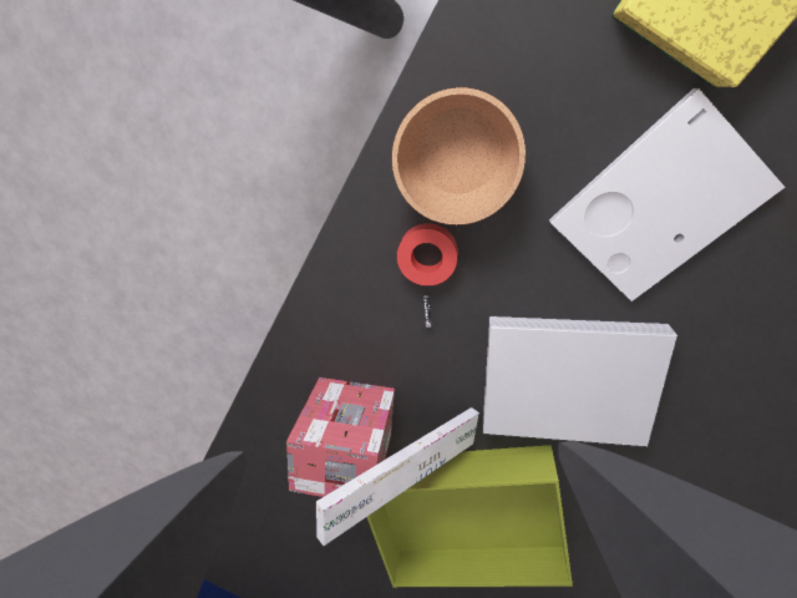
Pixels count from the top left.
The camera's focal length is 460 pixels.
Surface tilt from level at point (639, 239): 0°
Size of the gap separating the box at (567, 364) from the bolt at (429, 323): 2.3 in
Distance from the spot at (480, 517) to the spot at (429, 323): 12.0 in
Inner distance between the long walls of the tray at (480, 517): 6.8 in
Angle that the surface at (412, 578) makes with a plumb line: 1°
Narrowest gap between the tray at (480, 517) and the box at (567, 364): 1.2 in
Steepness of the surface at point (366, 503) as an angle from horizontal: 50°
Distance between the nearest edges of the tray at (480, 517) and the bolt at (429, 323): 7.3 in
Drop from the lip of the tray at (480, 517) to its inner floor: 2.0 in
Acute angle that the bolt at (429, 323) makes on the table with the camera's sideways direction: 85°
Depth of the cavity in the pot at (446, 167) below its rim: 1.8 in
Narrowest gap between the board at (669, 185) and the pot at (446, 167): 2.3 in
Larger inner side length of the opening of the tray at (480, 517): 9.0 in
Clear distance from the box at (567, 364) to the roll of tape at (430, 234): 2.6 in
